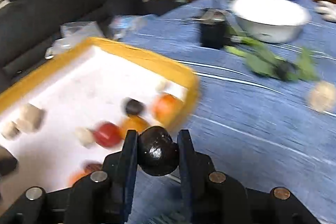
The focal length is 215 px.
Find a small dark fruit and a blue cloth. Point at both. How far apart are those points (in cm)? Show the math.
Small dark fruit: at (158, 154), depth ≈ 10.5 cm
Blue cloth: at (315, 149), depth ≈ 18.1 cm
Difference across the image ≈ 18.0 cm
Depth difference = 18.1 − 10.5 = 7.6 cm
Total distance = √(difference across the image² + depth difference²) = √(18.0² + 7.6²) = 19.5 cm
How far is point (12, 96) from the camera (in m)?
0.289
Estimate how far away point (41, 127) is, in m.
0.274
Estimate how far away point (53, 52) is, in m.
0.644
